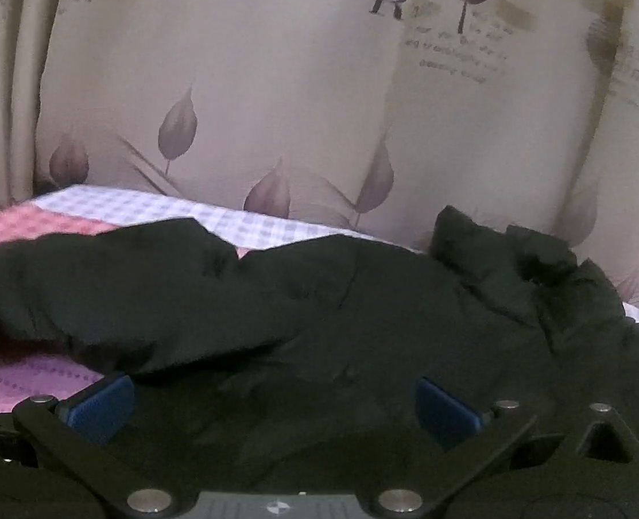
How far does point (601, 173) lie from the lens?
43.0 cm

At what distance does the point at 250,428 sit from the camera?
168 millimetres

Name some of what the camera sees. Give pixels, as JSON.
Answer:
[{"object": "large black jacket", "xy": [339, 327]}]

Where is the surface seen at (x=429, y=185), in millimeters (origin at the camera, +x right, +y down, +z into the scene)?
(127, -85, 479)

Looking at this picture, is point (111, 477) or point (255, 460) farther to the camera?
point (255, 460)

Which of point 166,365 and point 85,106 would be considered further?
point 85,106

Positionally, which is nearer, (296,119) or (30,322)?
(30,322)

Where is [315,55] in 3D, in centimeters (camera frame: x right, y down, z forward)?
(0.0, -23.6, 45.8)

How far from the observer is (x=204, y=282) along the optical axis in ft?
0.779

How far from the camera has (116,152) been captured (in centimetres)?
52.5

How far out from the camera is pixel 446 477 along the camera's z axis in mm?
66

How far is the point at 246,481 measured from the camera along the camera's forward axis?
0.142 metres

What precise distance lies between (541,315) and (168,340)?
0.308 m

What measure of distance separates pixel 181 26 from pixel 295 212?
280 mm

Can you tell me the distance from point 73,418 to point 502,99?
48.2 centimetres

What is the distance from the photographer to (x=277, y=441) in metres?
0.164

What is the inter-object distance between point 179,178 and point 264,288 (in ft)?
1.155

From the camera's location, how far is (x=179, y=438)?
0.507 feet
